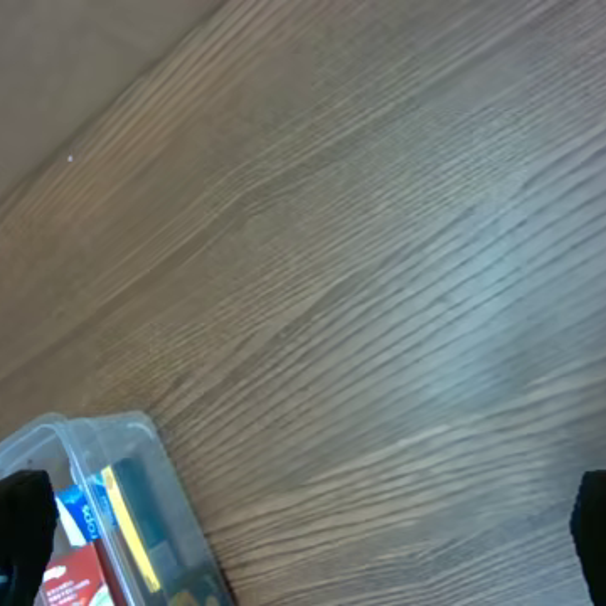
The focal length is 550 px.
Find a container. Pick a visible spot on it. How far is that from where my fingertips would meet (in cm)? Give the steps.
Where the fingertips would meet: pixel (305, 501), depth: about 9.5 cm
Container: pixel (100, 451), depth: about 41.6 cm
Ahead = object depth - fingertip depth = 41.6 - 9.5 = 32.1 cm
Right of the fingertips: about -15.8 cm
Down from the fingertips: about 8.1 cm
Distance = sqrt(ahead^2 + right^2 + down^2) = sqrt(32.1^2 + (-15.8)^2 + 8.1^2) = 36.7 cm
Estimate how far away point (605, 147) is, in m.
0.329
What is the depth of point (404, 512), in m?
0.379
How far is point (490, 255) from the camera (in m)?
0.357
